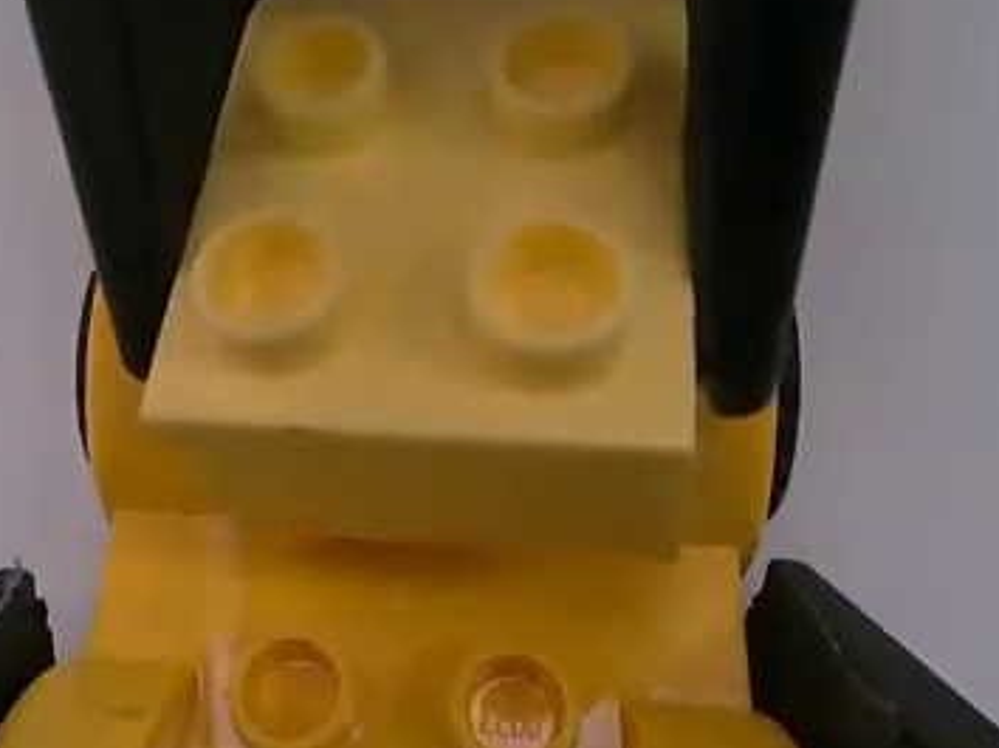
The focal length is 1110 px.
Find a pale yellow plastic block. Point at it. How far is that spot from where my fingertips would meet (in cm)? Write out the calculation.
Where the fingertips would meet: pixel (371, 636), depth ≈ 9.5 cm
Pale yellow plastic block: pixel (427, 340), depth ≈ 7.4 cm
Ahead = object depth − fingertip depth = 7.4 − 9.5 = -2.1 cm
Right of the fingertips ≈ 0.4 cm
Down from the fingertips ≈ -2.8 cm
Straight-line distance = √(ahead² + right² + down²) = √((-2.1)² + 0.4² + (-2.8)²) = 3.5 cm
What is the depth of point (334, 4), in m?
0.090
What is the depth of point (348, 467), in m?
0.074
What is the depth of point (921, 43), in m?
0.139
